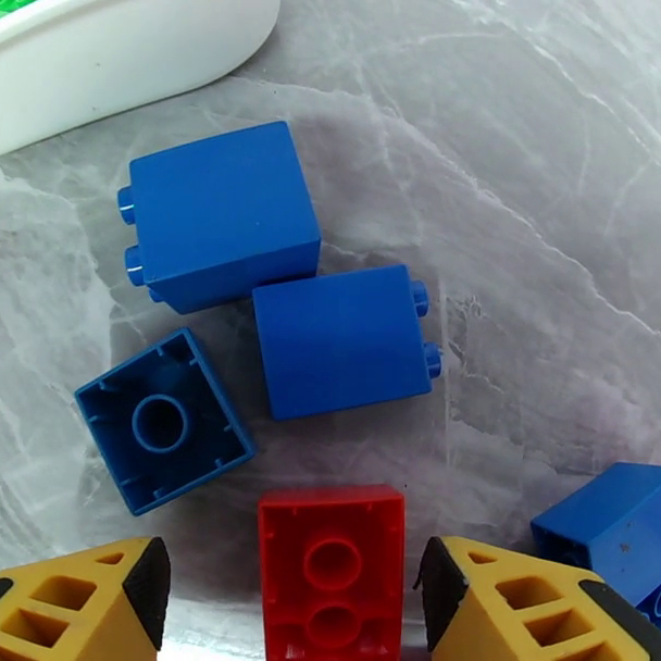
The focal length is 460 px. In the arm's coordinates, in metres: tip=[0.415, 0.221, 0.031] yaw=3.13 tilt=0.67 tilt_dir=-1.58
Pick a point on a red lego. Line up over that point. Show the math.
Red lego: at (332, 543)
Where the gripper would land: (300, 558)
Error right in the picture ≈ 0.007 m
Error up in the picture ≈ 0.004 m
Picture right, in the arm's axes = (cos(yaw), sin(yaw)) = (cos(3.13), sin(3.13)) = (-1.000, 0.012)
Picture up, in the arm's axes = (-sin(yaw), cos(yaw)) = (-0.012, -1.000)
Move = error right × picture right + error up × picture up = 0.007 × (-1.000, 0.012) + 0.004 × (-0.012, -1.000) = (-0.007, -0.004) m
Target = tip + move = (0.415, 0.221) + (-0.007, -0.004) = (0.408, 0.217) m
Length of the move = √((-0.007)² + (-0.004)²) = 0.008 m
Lined up to begin with (within 0.02 m)? 0.008 < 0.02, so yes
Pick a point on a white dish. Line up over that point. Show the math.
White dish: at (60, 65)
Where the gripper would land: (300, 558)
Error right in the picture ≈ -0.060 m
Error up in the picture ≈ 0.118 m
Picture right, in the arm's axes = (cos(yaw), sin(yaw)) = (cos(3.13), sin(3.13)) = (-1.000, 0.012)
Picture up, in the arm's axes = (-sin(yaw), cos(yaw)) = (-0.012, -1.000)
Move = error right × picture right + error up × picture up = -0.060 × (-1.000, 0.012) + 0.118 × (-0.012, -1.000) = (0.059, -0.119) m
Target = tip + move = (0.415, 0.221) + (0.059, -0.119) = (0.474, 0.102) m
Length of the move = √(0.059² + (-0.119)²) = 0.133 m
Lined up to begin with (within 0.02 m)? 0.133 ≥ 0.02, so no
